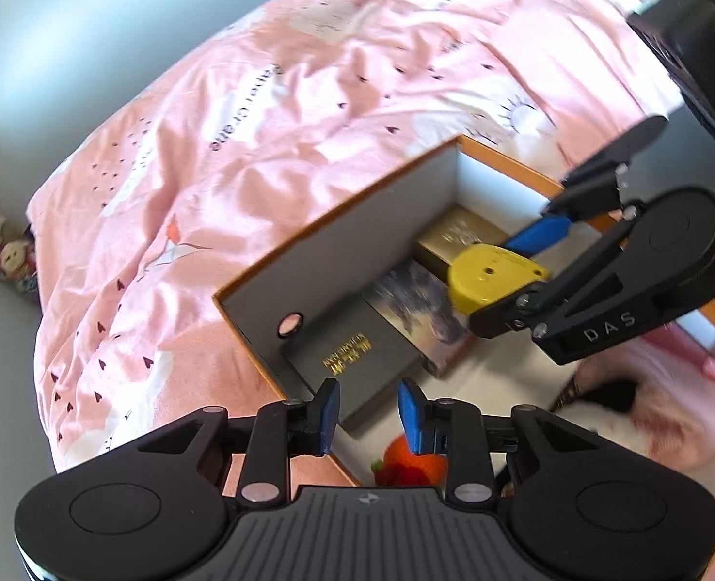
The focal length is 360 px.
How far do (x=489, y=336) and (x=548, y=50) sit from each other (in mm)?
416

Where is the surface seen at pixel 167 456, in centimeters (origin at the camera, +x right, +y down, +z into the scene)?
(-4.2, 3.6, 6.6)

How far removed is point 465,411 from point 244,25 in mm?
1060

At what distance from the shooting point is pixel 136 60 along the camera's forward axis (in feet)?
3.97

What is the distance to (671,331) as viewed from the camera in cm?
17.7

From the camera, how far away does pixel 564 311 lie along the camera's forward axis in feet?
0.40

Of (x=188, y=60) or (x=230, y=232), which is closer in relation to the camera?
(x=230, y=232)

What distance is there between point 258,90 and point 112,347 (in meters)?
0.43

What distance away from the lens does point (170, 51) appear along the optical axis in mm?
1288

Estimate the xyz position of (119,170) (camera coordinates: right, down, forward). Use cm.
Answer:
(-53.1, -27.1, 64.9)

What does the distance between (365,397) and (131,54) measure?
72.76 inches

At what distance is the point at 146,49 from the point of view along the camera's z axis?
1204mm

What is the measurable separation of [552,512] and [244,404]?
0.22m

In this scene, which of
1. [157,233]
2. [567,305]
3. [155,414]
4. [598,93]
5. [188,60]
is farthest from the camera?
[188,60]

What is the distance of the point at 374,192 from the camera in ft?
0.77

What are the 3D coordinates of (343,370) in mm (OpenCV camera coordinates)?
(-10, 56, 248)

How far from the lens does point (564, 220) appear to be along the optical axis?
0.18 metres

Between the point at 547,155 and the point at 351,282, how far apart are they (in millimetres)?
277

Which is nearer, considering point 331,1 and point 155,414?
point 155,414

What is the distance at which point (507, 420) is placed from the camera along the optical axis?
9.4 centimetres

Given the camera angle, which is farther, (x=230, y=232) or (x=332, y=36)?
(x=332, y=36)

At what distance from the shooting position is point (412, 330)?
270 mm

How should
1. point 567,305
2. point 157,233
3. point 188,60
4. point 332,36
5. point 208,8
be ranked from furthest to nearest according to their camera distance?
point 208,8
point 188,60
point 332,36
point 157,233
point 567,305
